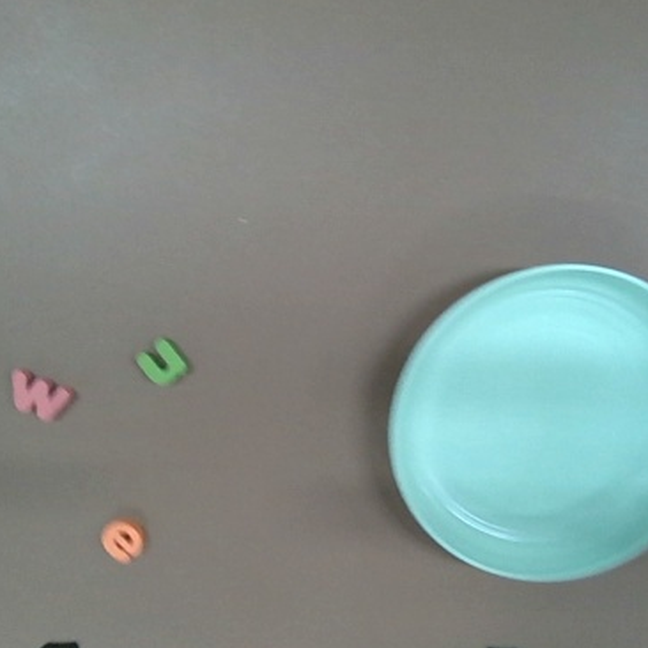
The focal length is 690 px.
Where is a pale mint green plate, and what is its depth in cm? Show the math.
Pixel: (555, 424)
Opposite edges: (556, 266), (556, 579)
Size in the image = 579 - 266 = 313 px
Actual size ≈ 19.7 cm
Distance = focal length × actual size / size in the image = 690 × 19.7 / 313 = 43.4 cm
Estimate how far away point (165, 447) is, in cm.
43.6
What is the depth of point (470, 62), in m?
0.380
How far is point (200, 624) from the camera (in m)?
0.470
